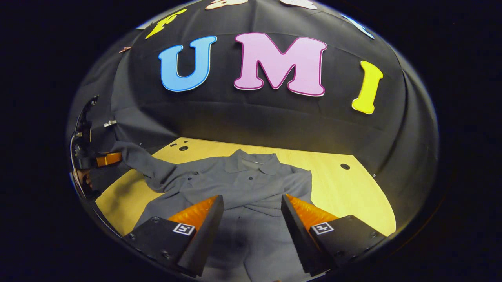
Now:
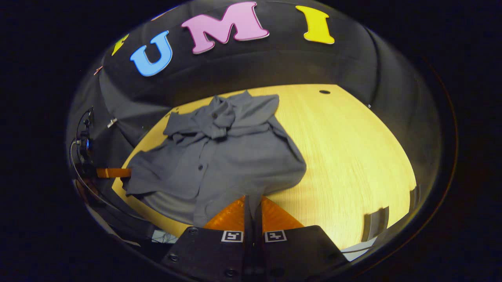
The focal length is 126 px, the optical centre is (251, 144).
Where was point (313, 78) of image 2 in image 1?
[337, 148]
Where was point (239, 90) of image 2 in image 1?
[262, 147]
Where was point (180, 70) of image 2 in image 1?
[208, 100]
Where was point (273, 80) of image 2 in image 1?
[301, 144]
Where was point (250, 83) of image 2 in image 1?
[277, 142]
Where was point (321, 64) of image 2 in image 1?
[350, 136]
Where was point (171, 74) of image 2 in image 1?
[195, 101]
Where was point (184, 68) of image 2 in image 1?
[213, 100]
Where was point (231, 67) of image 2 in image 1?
[267, 120]
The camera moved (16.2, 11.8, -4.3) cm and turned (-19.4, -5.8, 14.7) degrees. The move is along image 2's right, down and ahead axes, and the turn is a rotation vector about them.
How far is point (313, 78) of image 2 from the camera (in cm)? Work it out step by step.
Match in image 1: (337, 148)
Lens distortion: too large to triangulate
Depth by eye ≈ 52.8 cm
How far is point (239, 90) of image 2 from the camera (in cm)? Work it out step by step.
Match in image 1: (262, 147)
Lens distortion: too large to triangulate
Depth by eye ≈ 65.5 cm
